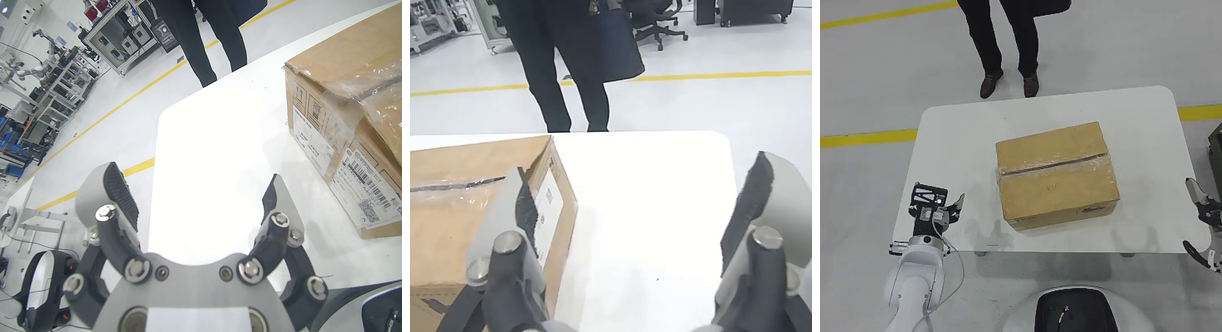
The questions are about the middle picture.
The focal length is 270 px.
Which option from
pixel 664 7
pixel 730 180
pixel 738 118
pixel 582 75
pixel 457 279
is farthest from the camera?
pixel 664 7

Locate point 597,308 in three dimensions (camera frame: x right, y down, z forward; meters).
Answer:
(-0.021, 0.200, 0.384)

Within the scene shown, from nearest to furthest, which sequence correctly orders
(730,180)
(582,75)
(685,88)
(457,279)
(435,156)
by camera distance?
(457,279) → (435,156) → (730,180) → (582,75) → (685,88)

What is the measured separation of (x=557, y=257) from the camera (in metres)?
0.411

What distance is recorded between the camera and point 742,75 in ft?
6.848

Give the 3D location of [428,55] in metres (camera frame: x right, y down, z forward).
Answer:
(-2.636, -1.581, 4.071)

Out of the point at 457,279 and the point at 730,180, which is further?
the point at 730,180

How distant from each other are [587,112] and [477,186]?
1144 millimetres

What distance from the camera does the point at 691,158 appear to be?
573mm

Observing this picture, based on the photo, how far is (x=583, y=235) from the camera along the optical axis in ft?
1.591

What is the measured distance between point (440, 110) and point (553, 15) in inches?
73.94

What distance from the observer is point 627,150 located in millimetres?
637

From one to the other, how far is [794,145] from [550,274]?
151.0 cm

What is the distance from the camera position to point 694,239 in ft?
1.411

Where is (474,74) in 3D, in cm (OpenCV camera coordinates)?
(-150.7, -99.5, 310.0)

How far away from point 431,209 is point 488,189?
0.219ft

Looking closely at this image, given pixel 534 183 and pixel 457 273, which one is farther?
pixel 534 183

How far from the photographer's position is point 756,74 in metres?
2.062

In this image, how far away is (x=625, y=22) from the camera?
48.96 inches

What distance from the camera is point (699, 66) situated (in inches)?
92.47

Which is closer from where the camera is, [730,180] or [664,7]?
[730,180]

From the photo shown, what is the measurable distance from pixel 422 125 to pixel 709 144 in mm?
2515

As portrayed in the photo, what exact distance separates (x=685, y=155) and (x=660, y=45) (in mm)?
2466
